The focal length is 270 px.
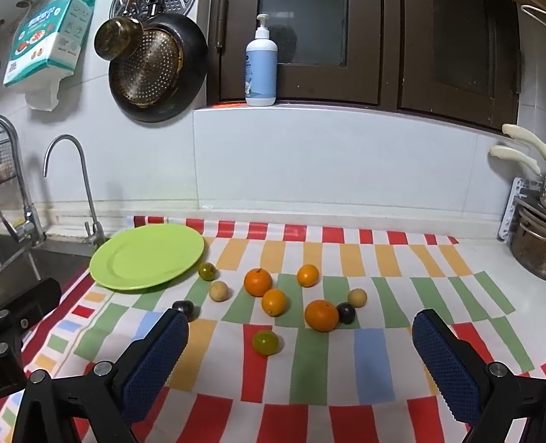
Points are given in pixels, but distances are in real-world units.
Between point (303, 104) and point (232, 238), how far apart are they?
300mm

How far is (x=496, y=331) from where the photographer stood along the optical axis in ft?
0.853

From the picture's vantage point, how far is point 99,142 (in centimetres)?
52.0

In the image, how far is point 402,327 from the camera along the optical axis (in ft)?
0.989

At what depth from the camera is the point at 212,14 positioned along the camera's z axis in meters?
0.445

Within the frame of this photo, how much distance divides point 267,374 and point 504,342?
1.032 ft

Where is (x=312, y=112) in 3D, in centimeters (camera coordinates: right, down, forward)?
(6.9, -20.0, 46.7)

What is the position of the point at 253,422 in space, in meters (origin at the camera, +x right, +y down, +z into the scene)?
(-0.023, 0.183, 0.200)

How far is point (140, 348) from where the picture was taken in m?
0.079

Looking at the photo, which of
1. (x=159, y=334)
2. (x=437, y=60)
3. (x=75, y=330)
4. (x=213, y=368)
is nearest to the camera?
(x=159, y=334)

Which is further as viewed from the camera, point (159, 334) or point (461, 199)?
point (461, 199)

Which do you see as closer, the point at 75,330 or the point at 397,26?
the point at 75,330

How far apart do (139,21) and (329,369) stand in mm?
634

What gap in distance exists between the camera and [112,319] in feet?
1.030

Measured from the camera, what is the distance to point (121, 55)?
38.7cm

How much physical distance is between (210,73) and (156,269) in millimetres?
404

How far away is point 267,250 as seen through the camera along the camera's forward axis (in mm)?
488

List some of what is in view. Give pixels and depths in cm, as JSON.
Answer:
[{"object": "soap bottle", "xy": [261, 67], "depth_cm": 44.4}]
